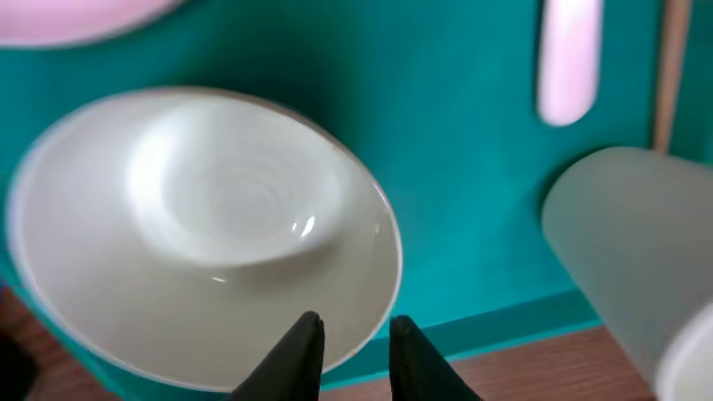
From the white cup, is the gripper toward the left or right edge of the image? Left.
In this gripper-camera shot, is the small white bowl at 212,223 positioned within 200 mm of the fingertips, measured point to point? True or false? True.
